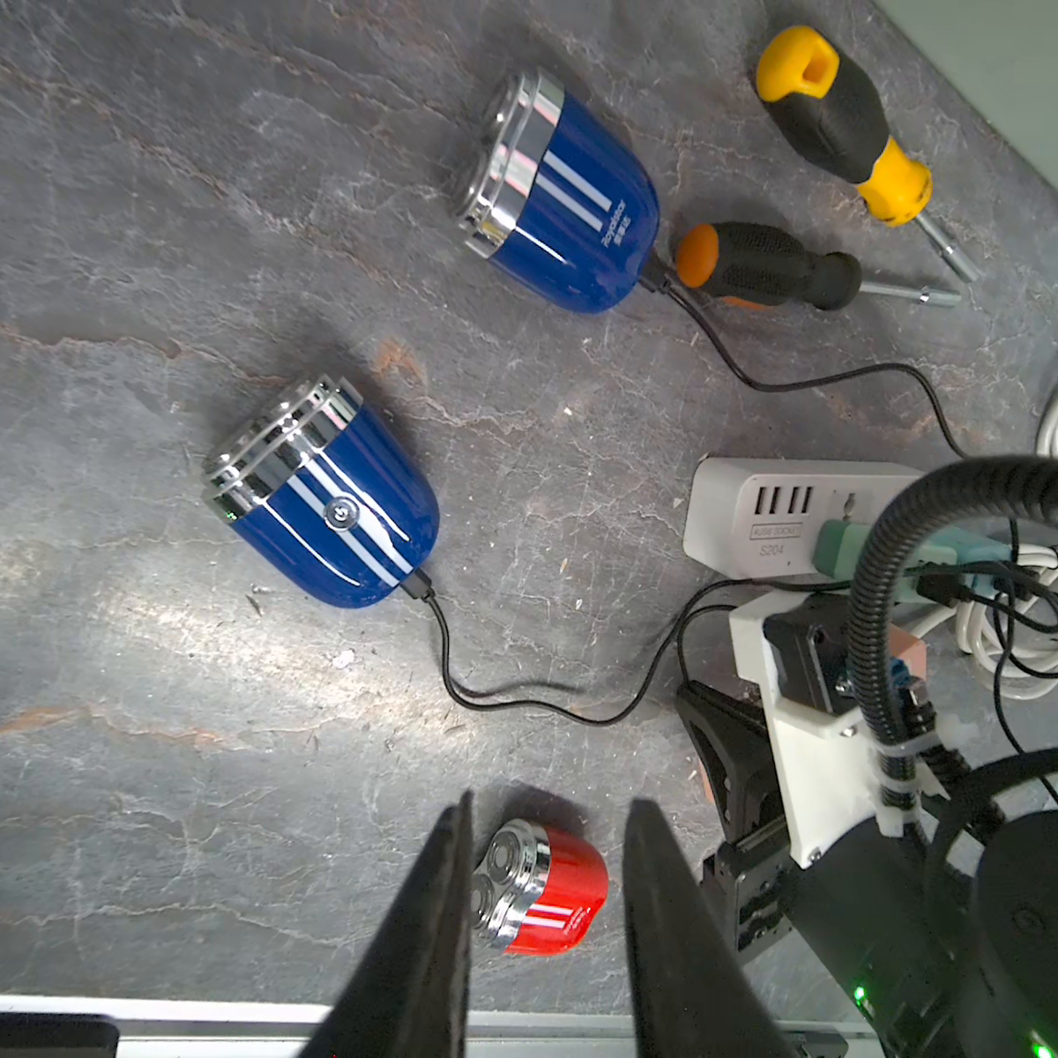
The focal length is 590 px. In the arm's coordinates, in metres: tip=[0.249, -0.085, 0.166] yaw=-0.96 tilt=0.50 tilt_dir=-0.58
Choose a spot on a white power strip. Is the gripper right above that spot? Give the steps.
White power strip: at (760, 504)
Where the gripper would land: (377, 576)
Gap right in the picture ≈ 0.174 m
Gap up in the picture ≈ 0.000 m
Picture right, in the arm's axes = (cos(yaw), sin(yaw)) = (cos(-0.96), sin(-0.96)) = (0.574, -0.819)
Picture up, in the arm's axes = (-sin(yaw), cos(yaw)) = (0.819, 0.574)
Move = gap right × picture right + gap up × picture up = 0.174 × (0.574, -0.819) + 0.000 × (0.819, 0.574) = (0.100, -0.143) m
New position = tip + move = (0.249, -0.085) + (0.100, -0.143) = (0.349, -0.228) m
Distance to move = √(0.100² + (-0.143)²) = 0.174 m
Lined up (within 0.02 m)? 0.174 ≥ 0.02, so no
